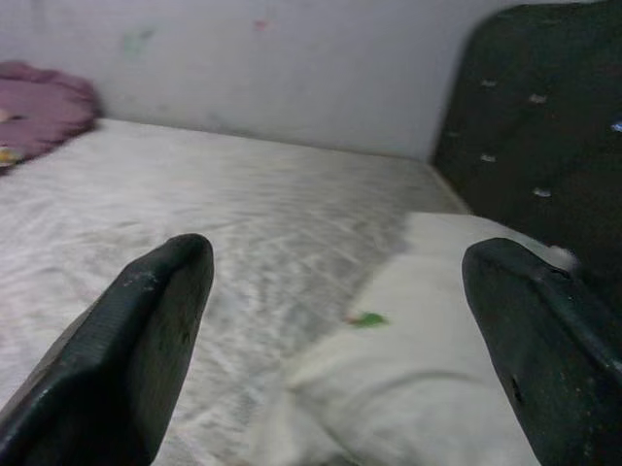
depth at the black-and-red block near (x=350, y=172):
not found
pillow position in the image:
(x=436, y=388)
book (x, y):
not visible
